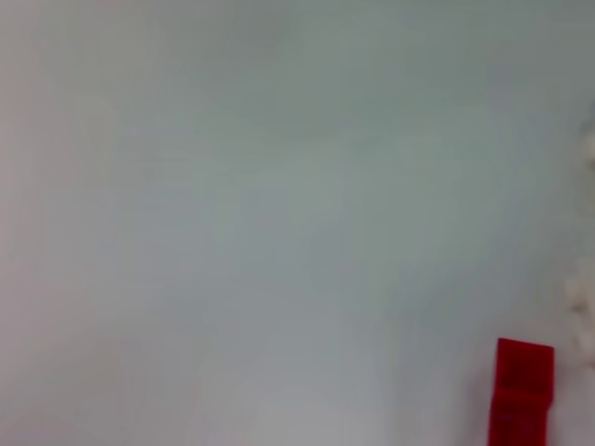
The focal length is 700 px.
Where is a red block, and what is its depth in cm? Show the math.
Pixel: (525, 364)
Edge pixels: (493, 391), (553, 398)
Size in the image = √((553 − 493)² + (398 − 391)²) = 60 px
Physical size ≈ 1.6 cm
Depth = focal length × physical size / size in the image = 700 × 1.6 / 60 = 18.7 cm
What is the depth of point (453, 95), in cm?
23.8
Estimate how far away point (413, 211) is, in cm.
22.7
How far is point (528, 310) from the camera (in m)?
0.213
